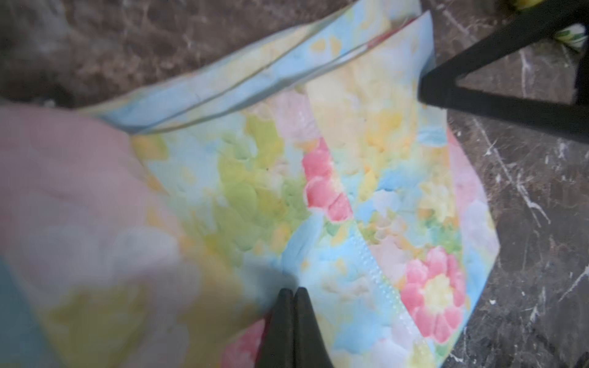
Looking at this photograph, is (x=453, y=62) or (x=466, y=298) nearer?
(x=453, y=62)

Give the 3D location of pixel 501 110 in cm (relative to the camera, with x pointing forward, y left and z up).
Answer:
(9.5, -9.7, 3.2)

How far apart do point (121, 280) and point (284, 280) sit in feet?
0.201

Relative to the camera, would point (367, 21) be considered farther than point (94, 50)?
Yes

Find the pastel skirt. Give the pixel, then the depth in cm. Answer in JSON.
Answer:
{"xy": [334, 191], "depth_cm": 10.0}

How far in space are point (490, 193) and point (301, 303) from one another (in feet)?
0.700

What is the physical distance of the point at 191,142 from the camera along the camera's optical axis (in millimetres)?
82

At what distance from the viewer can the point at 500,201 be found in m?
0.195

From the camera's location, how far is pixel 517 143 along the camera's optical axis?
0.214 metres

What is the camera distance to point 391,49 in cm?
10.8

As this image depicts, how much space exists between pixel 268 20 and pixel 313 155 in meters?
0.073

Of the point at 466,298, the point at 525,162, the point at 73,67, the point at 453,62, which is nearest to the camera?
the point at 73,67

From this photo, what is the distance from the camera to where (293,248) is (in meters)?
0.096

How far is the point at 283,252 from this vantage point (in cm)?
9.4

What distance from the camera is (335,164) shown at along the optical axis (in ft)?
0.327

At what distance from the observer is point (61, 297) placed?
6.5 cm

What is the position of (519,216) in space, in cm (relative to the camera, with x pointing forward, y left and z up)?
(20.9, -23.1, -3.0)

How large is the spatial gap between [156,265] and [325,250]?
0.233 ft
